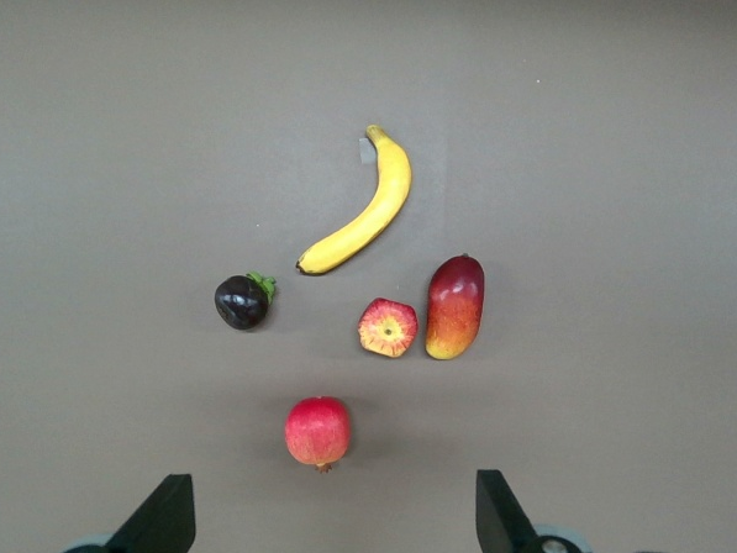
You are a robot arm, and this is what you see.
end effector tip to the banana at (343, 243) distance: 399 mm
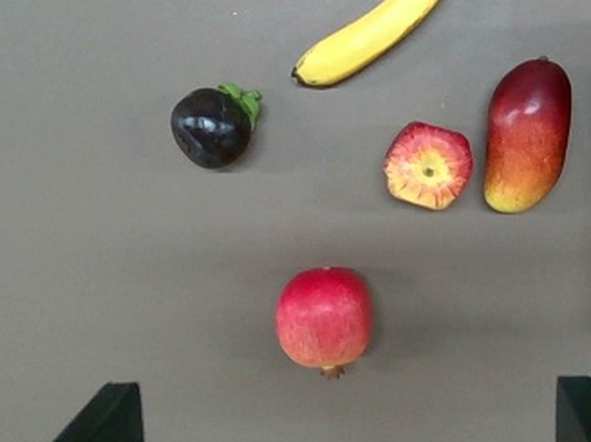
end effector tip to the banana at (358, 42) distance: 392 mm
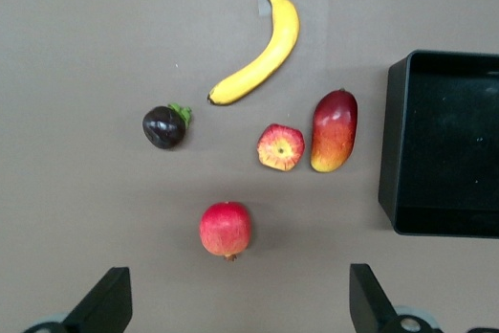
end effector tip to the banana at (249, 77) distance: 387 mm
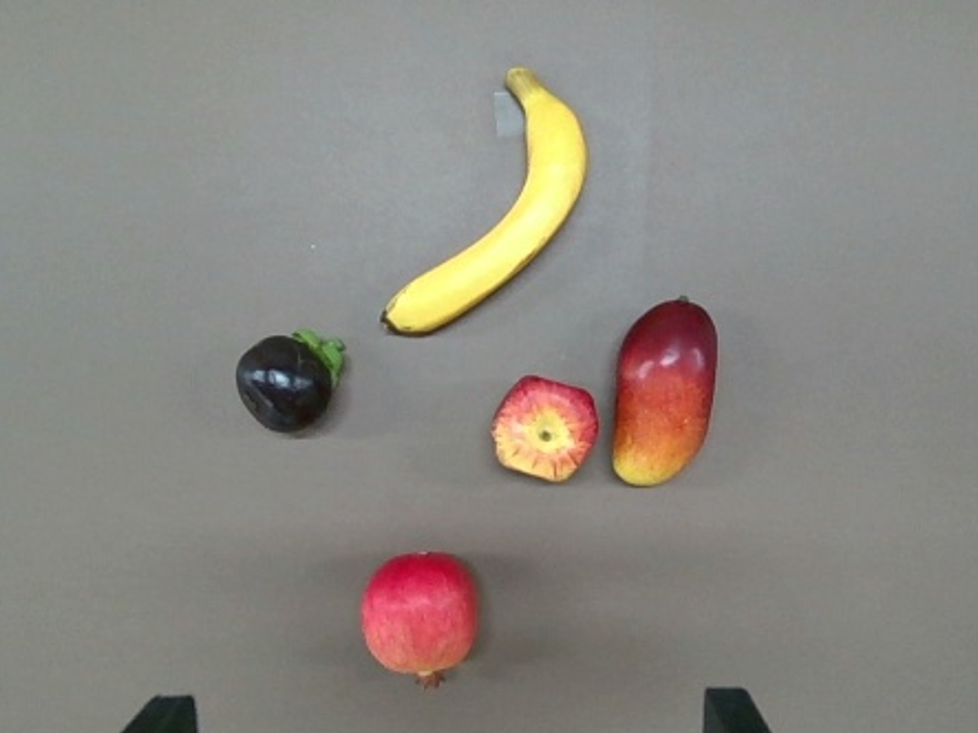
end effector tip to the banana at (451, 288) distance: 401 mm
